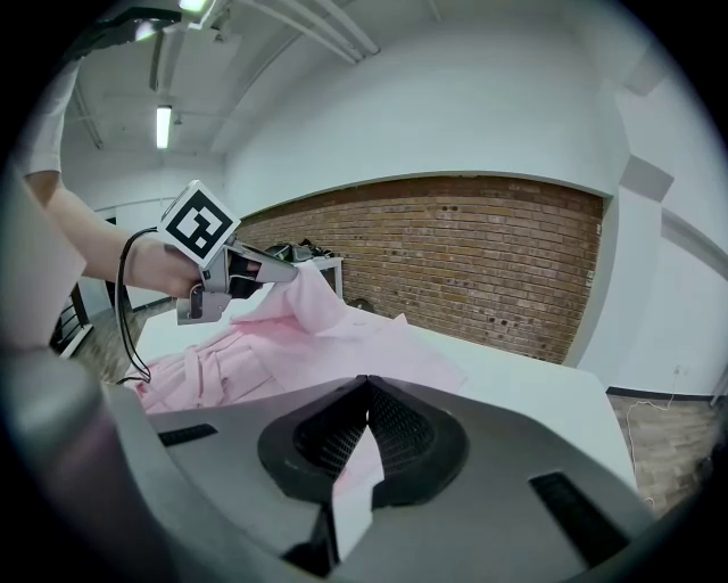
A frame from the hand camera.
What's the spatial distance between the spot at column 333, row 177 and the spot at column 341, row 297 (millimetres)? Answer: 1194 mm
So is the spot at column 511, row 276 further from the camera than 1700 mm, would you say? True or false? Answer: false
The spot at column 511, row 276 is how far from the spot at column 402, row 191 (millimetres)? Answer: 1013 mm
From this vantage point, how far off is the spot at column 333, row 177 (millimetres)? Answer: 1367 mm
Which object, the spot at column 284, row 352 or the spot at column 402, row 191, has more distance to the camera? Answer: the spot at column 402, row 191
